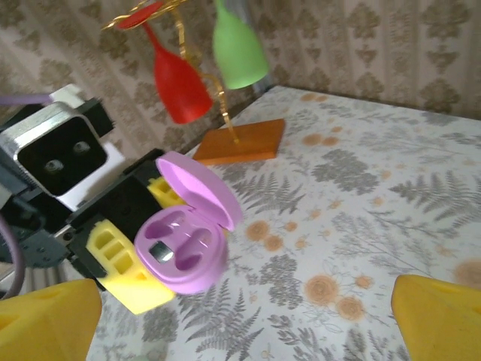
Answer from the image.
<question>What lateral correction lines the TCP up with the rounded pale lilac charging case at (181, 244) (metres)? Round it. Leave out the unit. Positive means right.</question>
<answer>-0.03</answer>
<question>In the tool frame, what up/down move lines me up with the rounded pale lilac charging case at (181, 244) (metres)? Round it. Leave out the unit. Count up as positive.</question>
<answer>-0.02</answer>
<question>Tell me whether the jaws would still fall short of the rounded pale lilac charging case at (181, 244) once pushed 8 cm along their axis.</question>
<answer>no</answer>
